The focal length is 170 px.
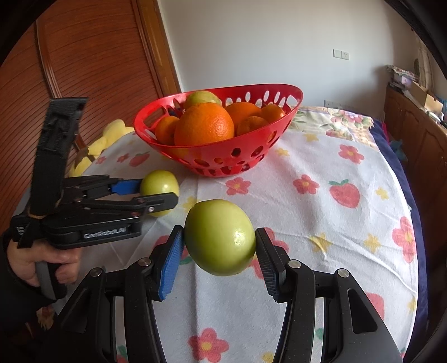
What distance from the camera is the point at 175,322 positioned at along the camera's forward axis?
0.119m

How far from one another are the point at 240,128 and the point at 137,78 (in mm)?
1069

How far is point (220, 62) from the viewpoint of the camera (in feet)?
5.312

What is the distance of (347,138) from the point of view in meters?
0.694

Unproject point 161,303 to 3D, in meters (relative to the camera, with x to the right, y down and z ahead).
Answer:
(-0.057, 0.117, 0.134)

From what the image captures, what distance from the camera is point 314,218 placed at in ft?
0.568

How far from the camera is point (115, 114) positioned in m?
0.808

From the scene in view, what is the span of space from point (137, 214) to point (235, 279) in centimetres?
10.6

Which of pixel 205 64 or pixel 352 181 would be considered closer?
pixel 352 181

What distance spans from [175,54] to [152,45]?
1073mm

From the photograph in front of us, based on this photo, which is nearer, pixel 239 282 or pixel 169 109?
pixel 239 282

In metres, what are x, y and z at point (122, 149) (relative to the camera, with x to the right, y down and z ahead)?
(-0.251, -0.092, 0.395)

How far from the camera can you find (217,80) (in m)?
1.808

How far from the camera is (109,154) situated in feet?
1.305

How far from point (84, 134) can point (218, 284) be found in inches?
36.46

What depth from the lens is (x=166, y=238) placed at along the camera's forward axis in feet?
0.627

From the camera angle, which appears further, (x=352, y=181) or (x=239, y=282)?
(x=352, y=181)
